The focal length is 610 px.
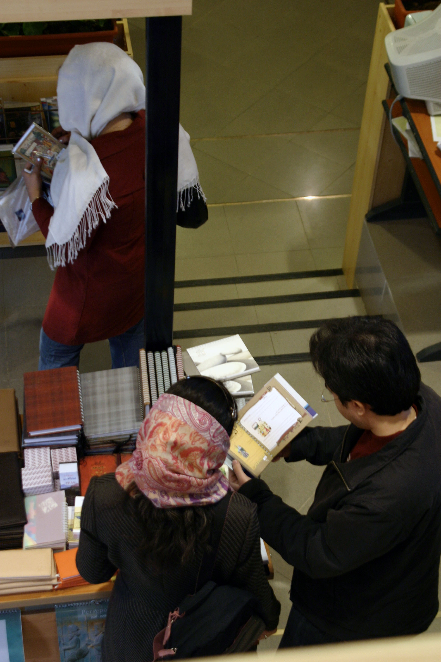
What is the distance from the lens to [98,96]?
227 centimetres

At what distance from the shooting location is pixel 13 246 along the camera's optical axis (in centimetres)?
287

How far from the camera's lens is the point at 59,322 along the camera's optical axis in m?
2.79

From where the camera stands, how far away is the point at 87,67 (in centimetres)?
223

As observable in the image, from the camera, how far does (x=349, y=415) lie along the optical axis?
1646mm

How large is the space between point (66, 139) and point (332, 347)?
1.63 m

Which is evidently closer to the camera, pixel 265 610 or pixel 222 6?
pixel 265 610

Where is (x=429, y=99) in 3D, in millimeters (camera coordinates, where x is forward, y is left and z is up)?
(3176, -1090, 1206)

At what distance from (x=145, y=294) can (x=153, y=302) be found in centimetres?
15

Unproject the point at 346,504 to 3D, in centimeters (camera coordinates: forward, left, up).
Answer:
(162, -33, -46)

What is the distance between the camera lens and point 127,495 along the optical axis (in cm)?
158

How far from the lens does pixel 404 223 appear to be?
162 inches

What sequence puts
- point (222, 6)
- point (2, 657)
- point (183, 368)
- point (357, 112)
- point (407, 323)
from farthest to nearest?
point (222, 6) → point (357, 112) → point (407, 323) → point (183, 368) → point (2, 657)

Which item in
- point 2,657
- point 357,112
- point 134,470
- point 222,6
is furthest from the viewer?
point 222,6

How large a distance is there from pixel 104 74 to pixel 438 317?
8.29 feet

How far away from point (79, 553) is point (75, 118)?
1.58 m

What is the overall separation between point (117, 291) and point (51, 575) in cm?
121

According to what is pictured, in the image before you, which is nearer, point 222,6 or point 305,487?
point 305,487

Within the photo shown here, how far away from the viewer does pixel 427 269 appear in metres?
3.93

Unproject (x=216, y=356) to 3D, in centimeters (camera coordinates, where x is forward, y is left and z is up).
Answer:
(275, 2, -12)

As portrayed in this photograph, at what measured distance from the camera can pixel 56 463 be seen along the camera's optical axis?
236cm

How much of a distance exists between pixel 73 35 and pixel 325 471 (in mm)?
3718
